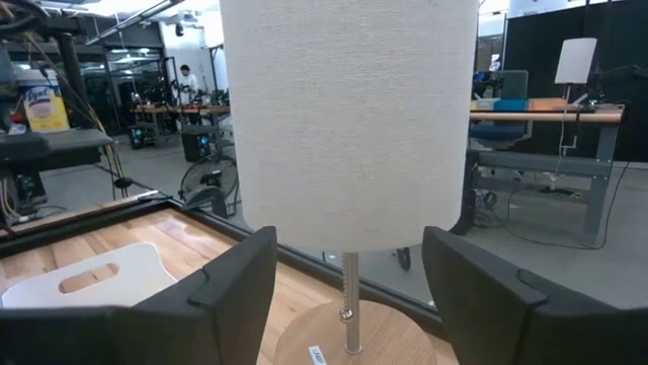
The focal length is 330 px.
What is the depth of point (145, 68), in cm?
459.7
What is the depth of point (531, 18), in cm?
255.1
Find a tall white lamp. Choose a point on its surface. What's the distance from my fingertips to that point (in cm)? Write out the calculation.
Where the fingertips would meet: pixel (355, 239), depth: about 10.9 cm
Tall white lamp: pixel (348, 121), depth: about 17.8 cm
Ahead = object depth - fingertip depth = 17.8 - 10.9 = 6.9 cm
Right of the fingertips: about 0.3 cm
Down from the fingertips: about -5.3 cm
Straight-line distance = sqrt(ahead^2 + right^2 + down^2) = sqrt(6.9^2 + 0.3^2 + (-5.3)^2) = 8.7 cm
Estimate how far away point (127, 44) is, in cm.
445.8
